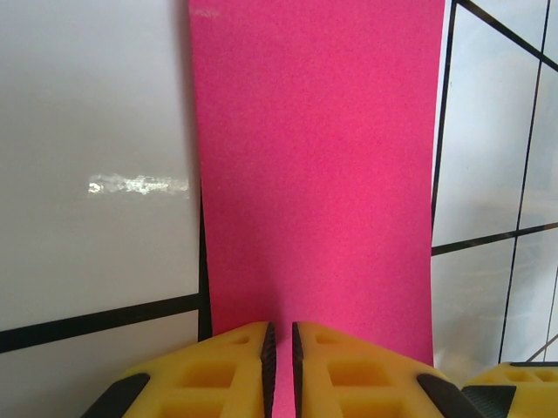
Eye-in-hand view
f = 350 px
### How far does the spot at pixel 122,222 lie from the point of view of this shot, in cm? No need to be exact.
Looks like 7cm.

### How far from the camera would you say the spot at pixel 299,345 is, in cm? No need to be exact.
Looks like 8cm.

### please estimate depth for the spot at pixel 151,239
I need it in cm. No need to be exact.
7cm from the camera.

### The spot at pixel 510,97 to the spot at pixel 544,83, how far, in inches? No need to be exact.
Around 2in, point to point.

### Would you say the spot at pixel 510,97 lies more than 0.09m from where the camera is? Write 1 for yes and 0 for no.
1

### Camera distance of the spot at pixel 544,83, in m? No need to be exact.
Approximately 0.20m.

